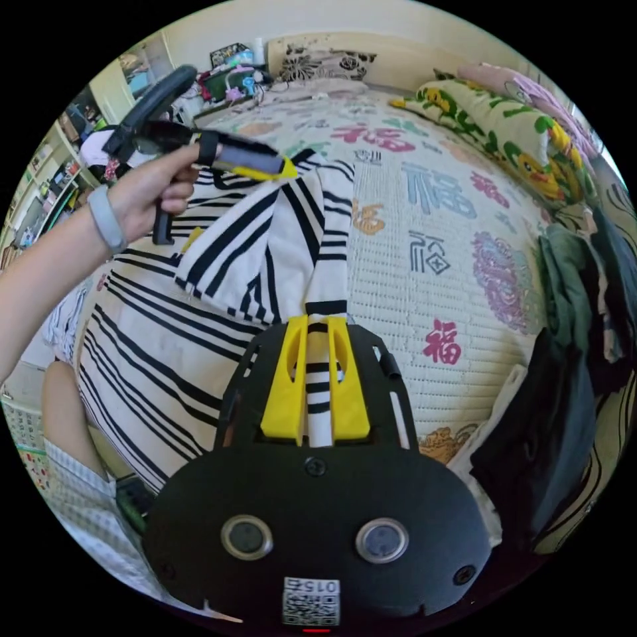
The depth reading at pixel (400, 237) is 9.6 in.
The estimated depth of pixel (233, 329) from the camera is 8.6 in.
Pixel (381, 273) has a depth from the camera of 9.1 in.
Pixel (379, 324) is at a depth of 8.4 in.
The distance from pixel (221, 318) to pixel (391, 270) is 9.2 in.
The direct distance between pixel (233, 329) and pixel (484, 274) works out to 15.0 in.
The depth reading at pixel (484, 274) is 8.8 in.
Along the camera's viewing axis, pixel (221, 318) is 8.8 in out.
